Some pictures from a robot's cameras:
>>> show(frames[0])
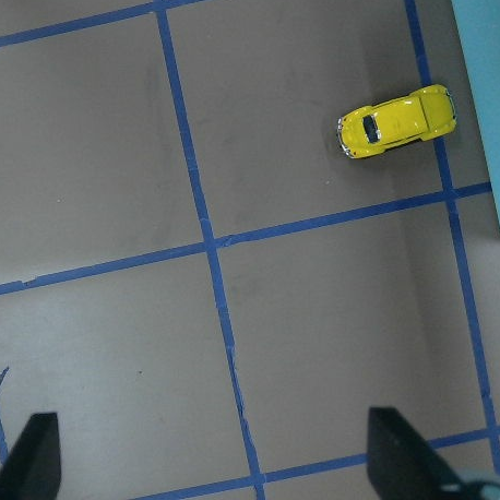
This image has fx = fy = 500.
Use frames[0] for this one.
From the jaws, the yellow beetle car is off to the right as seen in the photo.
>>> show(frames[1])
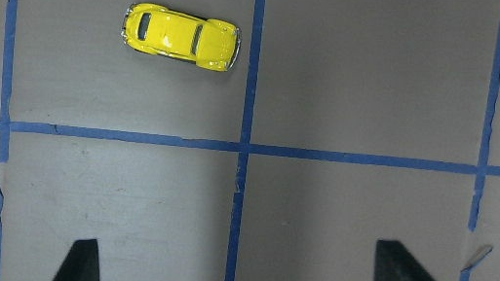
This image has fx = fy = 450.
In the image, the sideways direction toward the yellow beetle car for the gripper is left.
